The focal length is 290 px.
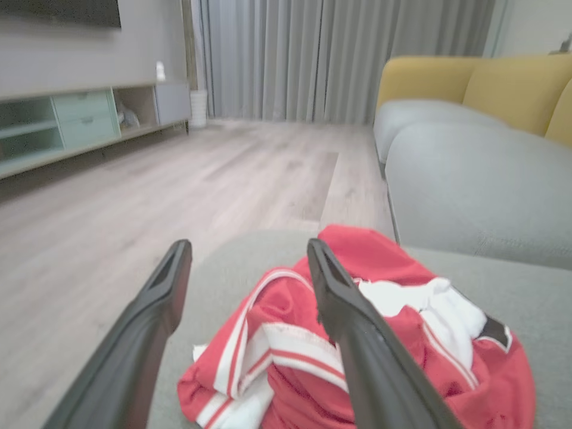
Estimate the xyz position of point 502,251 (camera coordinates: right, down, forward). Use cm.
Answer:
(35.6, 6.1, 51.6)

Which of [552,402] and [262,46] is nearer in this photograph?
[552,402]

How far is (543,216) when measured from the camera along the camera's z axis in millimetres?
547

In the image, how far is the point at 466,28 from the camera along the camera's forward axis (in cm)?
303.0

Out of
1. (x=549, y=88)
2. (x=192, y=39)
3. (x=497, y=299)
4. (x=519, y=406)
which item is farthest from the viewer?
(x=192, y=39)

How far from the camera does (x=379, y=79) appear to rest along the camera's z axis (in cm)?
333.6

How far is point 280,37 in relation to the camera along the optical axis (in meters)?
3.333

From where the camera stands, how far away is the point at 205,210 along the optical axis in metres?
1.327

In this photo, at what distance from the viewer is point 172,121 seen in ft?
8.303

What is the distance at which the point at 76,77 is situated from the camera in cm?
188.2

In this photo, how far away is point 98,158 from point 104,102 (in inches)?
17.87

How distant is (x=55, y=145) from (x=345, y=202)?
5.497 ft

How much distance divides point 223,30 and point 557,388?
402.5cm

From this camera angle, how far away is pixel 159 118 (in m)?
2.343

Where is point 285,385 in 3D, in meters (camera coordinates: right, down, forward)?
(0.000, 0.104, 0.173)

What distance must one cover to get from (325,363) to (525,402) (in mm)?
134

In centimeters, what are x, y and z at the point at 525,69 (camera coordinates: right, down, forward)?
(120.9, -73.6, 160.2)

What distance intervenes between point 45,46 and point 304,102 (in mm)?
2581

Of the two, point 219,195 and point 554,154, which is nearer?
point 554,154

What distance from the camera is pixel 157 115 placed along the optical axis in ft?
7.629

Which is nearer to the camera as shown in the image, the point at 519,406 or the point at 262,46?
the point at 519,406

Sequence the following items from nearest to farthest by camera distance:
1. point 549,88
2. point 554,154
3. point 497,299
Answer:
point 497,299, point 554,154, point 549,88

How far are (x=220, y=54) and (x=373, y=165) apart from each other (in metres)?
2.573
